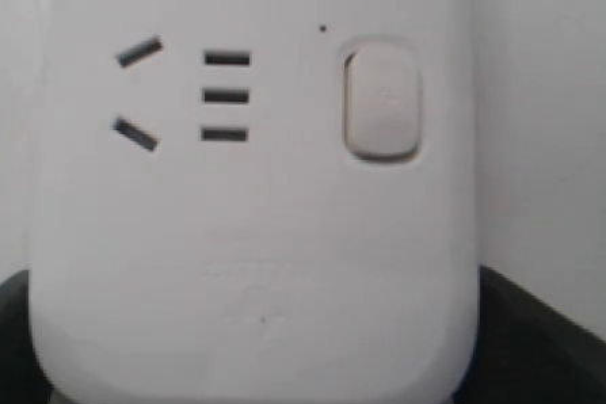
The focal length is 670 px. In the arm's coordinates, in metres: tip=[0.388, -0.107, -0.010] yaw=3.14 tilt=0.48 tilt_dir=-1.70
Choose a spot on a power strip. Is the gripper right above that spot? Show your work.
Power strip: pixel (251, 209)
Where the gripper would land: (256, 342)
Gap right in the picture ≈ -0.002 m
Gap up in the picture ≈ 0.023 m
Picture right, in the arm's axes = (cos(yaw), sin(yaw)) = (cos(3.14), sin(3.14)) = (-1.000, 0.002)
Picture up, in the arm's axes = (-sin(yaw), cos(yaw)) = (-0.002, -1.000)
Move = gap right × picture right + gap up × picture up = -0.002 × (-1.000, 0.002) + 0.023 × (-0.002, -1.000) = (0.002, -0.023) m
New position = tip + move = (0.388, -0.107) + (0.002, -0.023) = (0.390, -0.130) m
Distance to move = √(0.002² + (-0.023)²) = 0.023 m
Lined up (within 0.02 m)? 0.023 ≥ 0.02, so no
